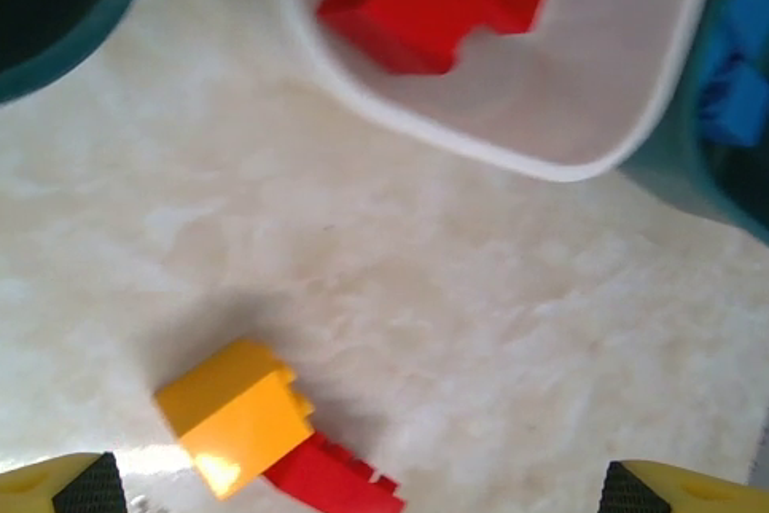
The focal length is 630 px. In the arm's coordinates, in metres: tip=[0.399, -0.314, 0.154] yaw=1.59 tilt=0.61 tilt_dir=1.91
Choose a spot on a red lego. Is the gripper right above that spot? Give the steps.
Red lego: pixel (320, 472)
Going straight down, the gripper lands at: (128, 266)
Gap right in the picture ≈ 0.053 m
Gap up in the picture ≈ -0.079 m
Picture right, in the arm's axes = (cos(yaw), sin(yaw)) = (cos(1.59), sin(1.59)) = (-0.019, 1.000)
Picture up, in the arm's axes = (-sin(yaw), cos(yaw)) = (-1.000, -0.019)
Move = gap right × picture right + gap up × picture up = 0.053 × (-0.019, 1.000) + (-0.079) × (-1.000, -0.019) = (0.078, 0.055) m
Target = tip + move = (0.399, -0.314) + (0.078, 0.055) = (0.477, -0.259) m
Distance to move = √(0.078² + 0.055²) = 0.095 m
Lined up (within 0.02 m)? 0.095 ≥ 0.02, so no
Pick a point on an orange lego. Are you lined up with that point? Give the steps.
Orange lego: pixel (234, 413)
Going straight down, the gripper lands at: (128, 266)
Gap right in the picture ≈ 0.022 m
Gap up in the picture ≈ -0.045 m
Picture right, in the arm's axes = (cos(yaw), sin(yaw)) = (cos(1.59), sin(1.59)) = (-0.019, 1.000)
Picture up, in the arm's axes = (-sin(yaw), cos(yaw)) = (-1.000, -0.019)
Move = gap right × picture right + gap up × picture up = 0.022 × (-0.019, 1.000) + (-0.045) × (-1.000, -0.019) = (0.045, 0.023) m
Target = tip + move = (0.399, -0.314) + (0.045, 0.023) = (0.444, -0.291) m
Distance to move = √(0.045² + 0.023²) = 0.051 m
Lined up (within 0.02 m)? 0.051 ≥ 0.02, so no
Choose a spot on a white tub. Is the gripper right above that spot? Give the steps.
White tub: pixel (553, 102)
Going straight down, the gripper lands at: (128, 266)
Gap right in the picture ≈ 0.160 m
Gap up in the picture ≈ 0.050 m
Picture right, in the arm's axes = (cos(yaw), sin(yaw)) = (cos(1.59), sin(1.59)) = (-0.019, 1.000)
Picture up, in the arm's axes = (-sin(yaw), cos(yaw)) = (-1.000, -0.019)
Move = gap right × picture right + gap up × picture up = 0.160 × (-0.019, 1.000) + 0.050 × (-1.000, -0.019) = (-0.053, 0.159) m
Target = tip + move = (0.399, -0.314) + (-0.053, 0.159) = (0.346, -0.155) m
Distance to move = √((-0.053)² + 0.159²) = 0.168 m
Lined up (within 0.02 m)? 0.168 ≥ 0.02, so no
